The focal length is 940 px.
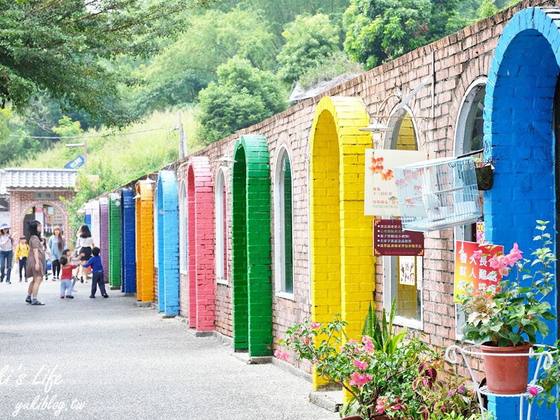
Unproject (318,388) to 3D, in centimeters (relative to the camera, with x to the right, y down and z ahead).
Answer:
(38, 173, 916)

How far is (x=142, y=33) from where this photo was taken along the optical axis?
70.8 ft

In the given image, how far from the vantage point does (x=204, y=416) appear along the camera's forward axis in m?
8.42

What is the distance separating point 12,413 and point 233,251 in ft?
16.2

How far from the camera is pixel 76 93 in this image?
69.4 feet

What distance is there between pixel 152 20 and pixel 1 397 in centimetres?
1346

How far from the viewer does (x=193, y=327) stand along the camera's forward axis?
53.7 ft

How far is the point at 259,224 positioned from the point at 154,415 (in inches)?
164

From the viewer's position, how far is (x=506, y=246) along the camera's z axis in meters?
5.89

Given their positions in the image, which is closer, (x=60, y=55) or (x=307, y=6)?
(x=60, y=55)

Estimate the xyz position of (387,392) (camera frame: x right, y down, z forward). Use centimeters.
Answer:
(74, 126, 651)

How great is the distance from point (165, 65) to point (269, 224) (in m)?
58.3

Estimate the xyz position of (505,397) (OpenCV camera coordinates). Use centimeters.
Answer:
(128, 107, 535)

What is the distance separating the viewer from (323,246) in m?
9.66

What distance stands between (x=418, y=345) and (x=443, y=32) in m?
30.1

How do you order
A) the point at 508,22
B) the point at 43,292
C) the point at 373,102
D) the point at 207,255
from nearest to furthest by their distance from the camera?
the point at 508,22 → the point at 373,102 → the point at 207,255 → the point at 43,292

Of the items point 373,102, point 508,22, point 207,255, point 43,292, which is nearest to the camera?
point 508,22

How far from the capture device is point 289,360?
1109cm

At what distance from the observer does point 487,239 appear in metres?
5.95

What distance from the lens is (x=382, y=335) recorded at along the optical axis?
7.43m

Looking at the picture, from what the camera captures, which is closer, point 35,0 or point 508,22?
point 508,22

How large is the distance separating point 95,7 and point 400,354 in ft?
52.0

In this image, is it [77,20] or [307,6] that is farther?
[307,6]
